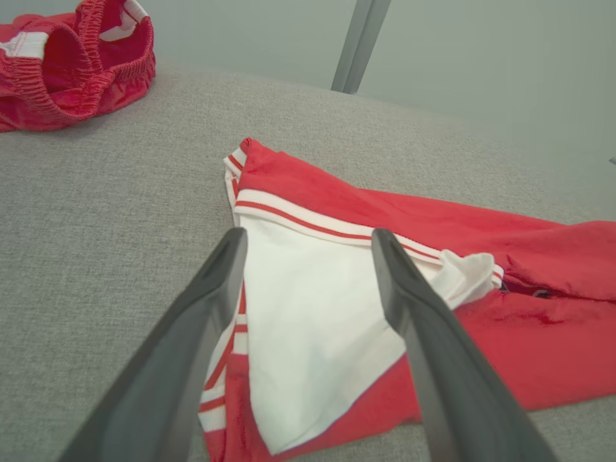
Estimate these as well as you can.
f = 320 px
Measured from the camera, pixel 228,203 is 213 millimetres away.
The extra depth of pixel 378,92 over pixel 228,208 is 553 millimetres.
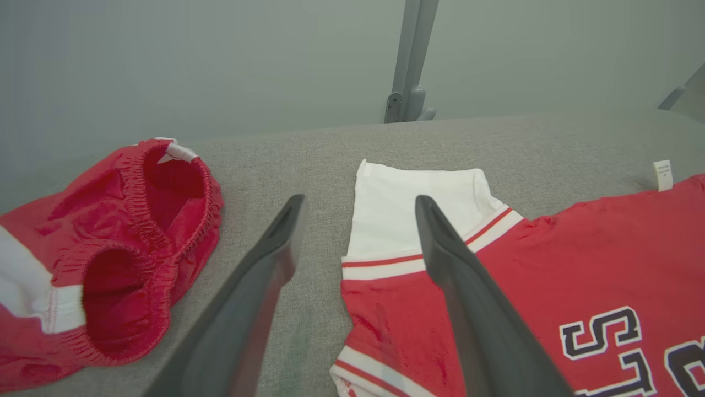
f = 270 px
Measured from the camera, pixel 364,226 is 226 millimetres away.
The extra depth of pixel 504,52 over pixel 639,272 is 419 millimetres.
